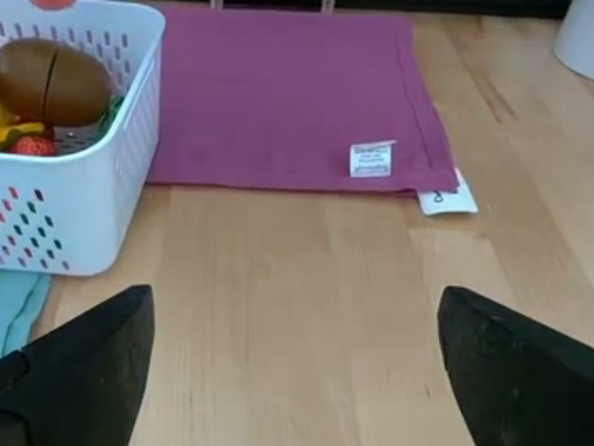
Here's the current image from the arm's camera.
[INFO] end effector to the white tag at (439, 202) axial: 211 millimeters
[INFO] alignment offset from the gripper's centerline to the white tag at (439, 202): right 103 millimeters, then down 48 millimeters
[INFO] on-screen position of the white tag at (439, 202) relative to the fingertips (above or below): above
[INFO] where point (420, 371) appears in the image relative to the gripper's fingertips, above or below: below
